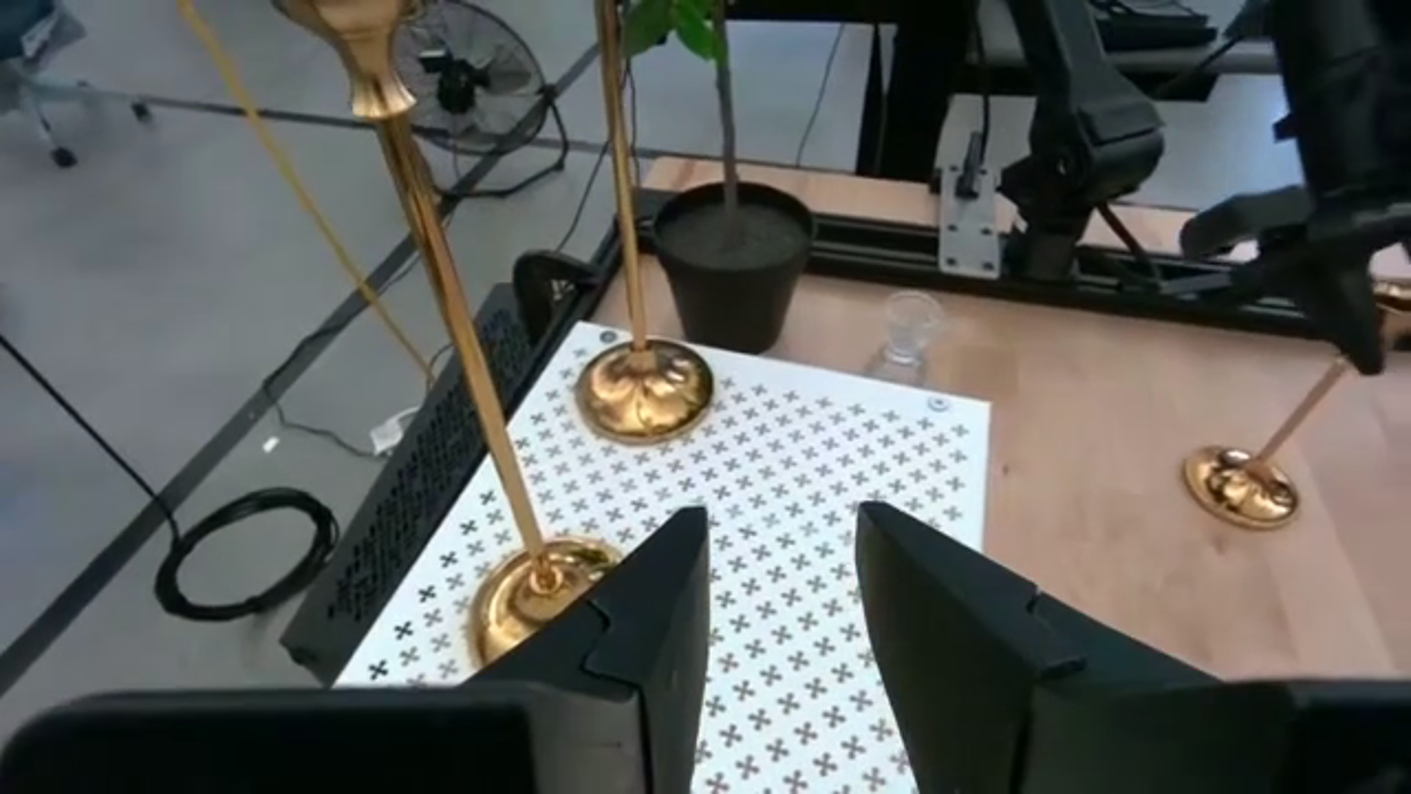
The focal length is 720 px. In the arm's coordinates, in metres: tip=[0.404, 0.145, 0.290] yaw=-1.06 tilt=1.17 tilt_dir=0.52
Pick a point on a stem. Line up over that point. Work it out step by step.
Stem: at (733, 177)
Going straight down, the gripper lands: below the image
Error right in the image: about -0.001 m
Error up in the image: about 0.397 m
Image right, in the arm's axes = (cos(yaw), sin(yaw)) = (cos(-1.06), sin(-1.06)) = (0.489, -0.872)
Image up, in the arm's axes = (-sin(yaw), cos(yaw)) = (0.872, 0.489)
Move = error right * image right + error up * image up = -0.001 * (0.489, -0.872) + 0.397 * (0.872, 0.489) = (0.346, 0.195) m
New position = tip + move = (0.404, 0.145) + (0.346, 0.195) = (0.750, 0.340) m
Length of the move = sqrt(0.346^2 + 0.195^2) = 0.397 m
Lined up before moving (within 0.02 m)? 0.397 >= 0.02, so no
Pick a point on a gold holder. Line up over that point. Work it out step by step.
Gold holder: at (536, 583)
Going straight down, the gripper lands: below the image
Error right in the image: about -0.079 m
Error up in the image: about 0.081 m
Image right, in the arm's axes = (cos(yaw), sin(yaw)) = (cos(-1.06), sin(-1.06)) = (0.489, -0.872)
Image up, in the arm's axes = (-sin(yaw), cos(yaw)) = (0.872, 0.489)
Move = error right * image right + error up * image up = -0.079 * (0.489, -0.872) + 0.081 * (0.872, 0.489) = (0.032, 0.108) m
New position = tip + move = (0.404, 0.145) + (0.032, 0.108) = (0.436, 0.253) m
Length of the move = sqrt(0.032^2 + 0.108^2) = 0.113 m
Lined up before moving (within 0.02 m)? 0.113 >= 0.02, so no
